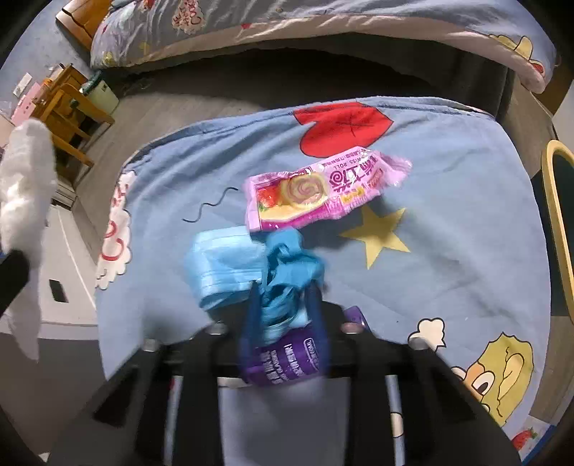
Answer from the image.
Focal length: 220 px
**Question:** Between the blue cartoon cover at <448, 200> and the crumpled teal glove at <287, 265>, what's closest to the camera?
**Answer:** I'd say the crumpled teal glove.

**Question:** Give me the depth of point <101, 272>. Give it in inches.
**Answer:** 7.7in, roughly.

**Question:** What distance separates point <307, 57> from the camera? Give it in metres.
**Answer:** About 0.557m from the camera.

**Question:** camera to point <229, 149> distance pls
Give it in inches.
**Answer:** About 7.6in.

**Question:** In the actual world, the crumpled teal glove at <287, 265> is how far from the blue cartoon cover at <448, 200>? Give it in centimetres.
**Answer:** Around 14.5cm, point to point.

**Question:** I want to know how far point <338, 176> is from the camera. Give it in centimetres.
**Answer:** It's about 14.6cm away.

